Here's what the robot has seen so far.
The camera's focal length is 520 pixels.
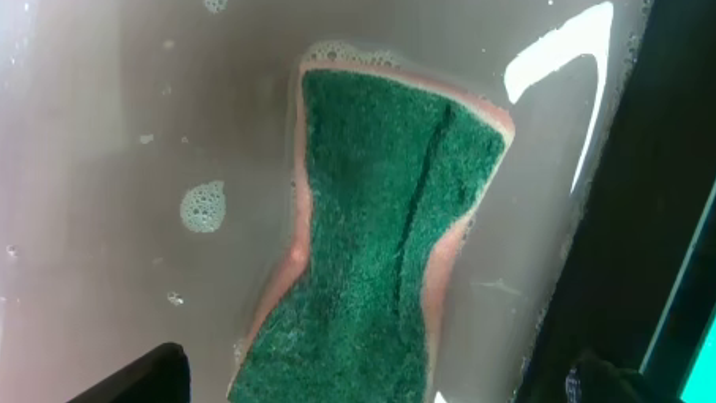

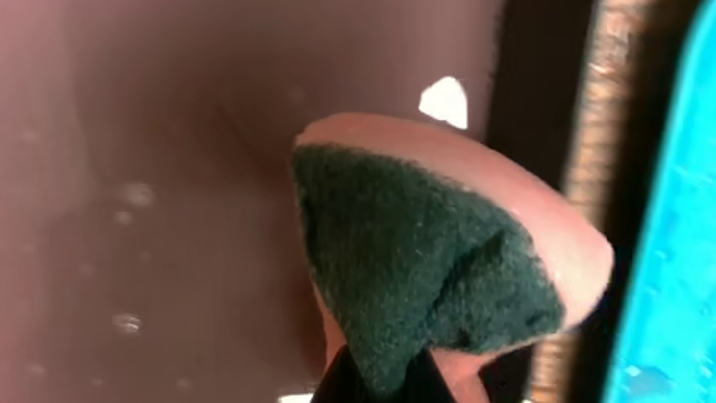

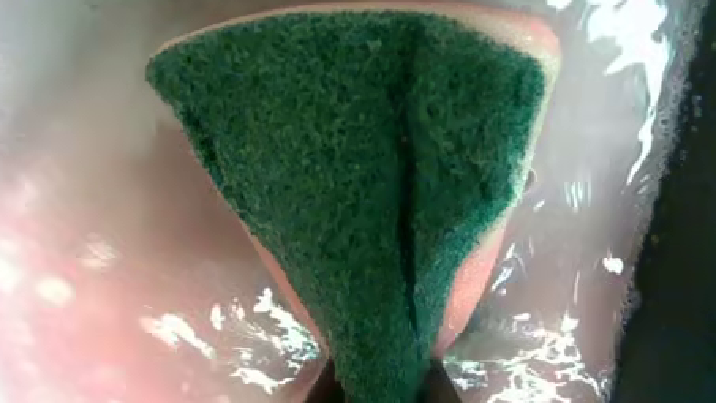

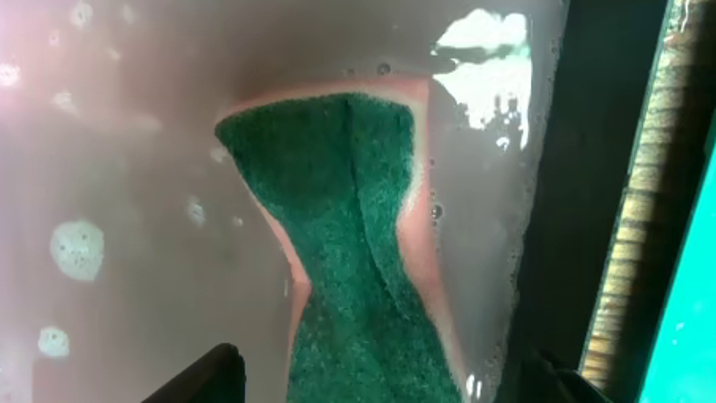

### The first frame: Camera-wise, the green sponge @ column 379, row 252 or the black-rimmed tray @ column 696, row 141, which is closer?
black-rimmed tray

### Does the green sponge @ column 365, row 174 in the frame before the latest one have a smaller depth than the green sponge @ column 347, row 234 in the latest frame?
Yes.

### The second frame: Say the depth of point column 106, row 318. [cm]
13.9

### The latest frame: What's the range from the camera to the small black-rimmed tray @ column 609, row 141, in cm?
10.7

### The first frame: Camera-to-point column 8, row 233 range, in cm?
14.8

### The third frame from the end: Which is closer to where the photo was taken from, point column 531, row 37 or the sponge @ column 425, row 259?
sponge @ column 425, row 259

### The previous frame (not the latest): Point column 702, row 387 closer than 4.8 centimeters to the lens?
No.

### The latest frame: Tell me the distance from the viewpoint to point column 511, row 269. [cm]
14.9

